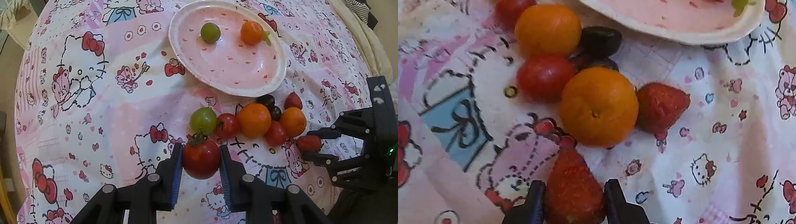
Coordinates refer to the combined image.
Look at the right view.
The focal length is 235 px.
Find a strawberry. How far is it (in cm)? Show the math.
Position in the image: (573, 195)
Opposite edges: (545, 191), (602, 191)
Span in the image = 602 - 545 = 57 px
True span: about 2.6 cm
Distance from the camera = focal length * true span / span in the image = 235 * 2.6 / 57 = 10.7 cm
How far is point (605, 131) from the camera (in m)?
0.114
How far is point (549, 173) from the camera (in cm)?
12.9
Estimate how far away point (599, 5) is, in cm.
14.1
